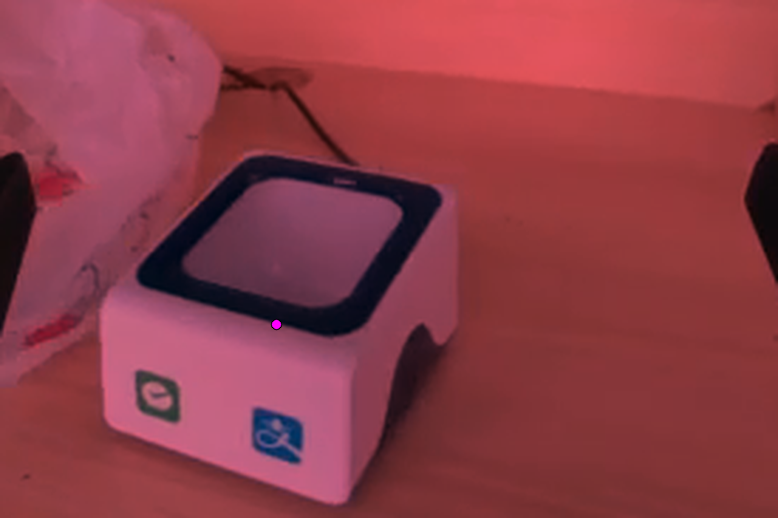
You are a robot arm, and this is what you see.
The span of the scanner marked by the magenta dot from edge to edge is 11.0 centimetres.
